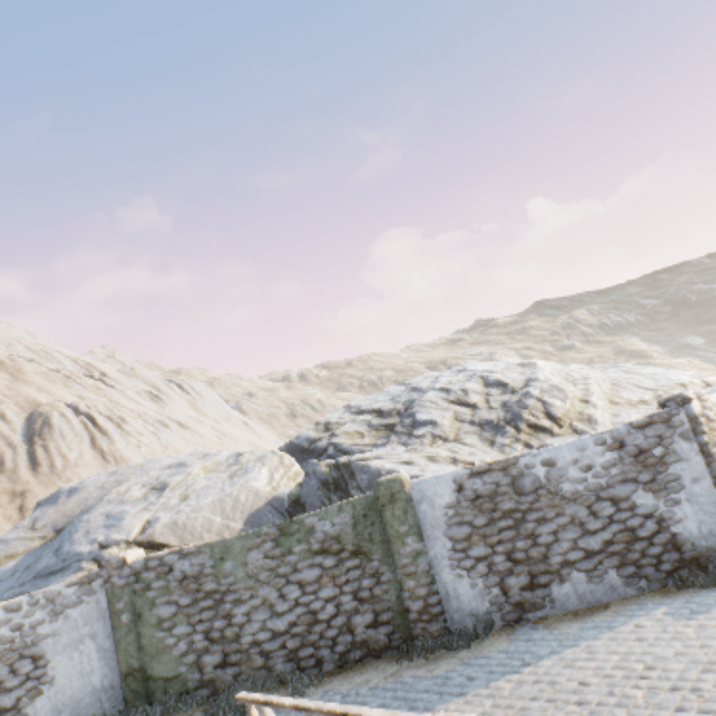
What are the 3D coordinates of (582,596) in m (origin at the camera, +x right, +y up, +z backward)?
(4.22, -4.42, -11.80)

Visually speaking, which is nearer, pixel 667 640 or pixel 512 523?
pixel 667 640

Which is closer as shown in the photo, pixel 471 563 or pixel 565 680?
pixel 565 680

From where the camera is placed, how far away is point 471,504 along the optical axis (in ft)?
40.7

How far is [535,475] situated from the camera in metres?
12.2

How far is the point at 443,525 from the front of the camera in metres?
12.5

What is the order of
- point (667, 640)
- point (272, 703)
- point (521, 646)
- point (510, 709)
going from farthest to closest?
point (521, 646), point (667, 640), point (510, 709), point (272, 703)

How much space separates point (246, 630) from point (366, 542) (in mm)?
3089

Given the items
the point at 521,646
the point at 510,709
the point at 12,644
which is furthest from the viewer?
the point at 12,644

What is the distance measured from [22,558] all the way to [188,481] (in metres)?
5.08

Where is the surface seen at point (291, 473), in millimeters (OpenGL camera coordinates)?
(-1949, -3412, -18650)

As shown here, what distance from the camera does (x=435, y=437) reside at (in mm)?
19578

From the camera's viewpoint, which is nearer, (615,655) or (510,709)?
(510,709)

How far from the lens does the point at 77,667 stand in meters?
13.6

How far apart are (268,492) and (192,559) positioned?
398cm

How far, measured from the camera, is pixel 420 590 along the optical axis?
12.3m

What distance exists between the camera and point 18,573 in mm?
16884

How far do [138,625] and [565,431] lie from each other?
41.8 ft

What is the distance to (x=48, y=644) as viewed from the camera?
44.7 feet

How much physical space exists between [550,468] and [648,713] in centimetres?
512

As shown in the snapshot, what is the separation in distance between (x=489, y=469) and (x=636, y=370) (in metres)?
18.1

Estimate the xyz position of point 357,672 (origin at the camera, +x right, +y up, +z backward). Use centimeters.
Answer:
(0, -587, -1200)

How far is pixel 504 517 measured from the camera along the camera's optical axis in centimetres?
1225
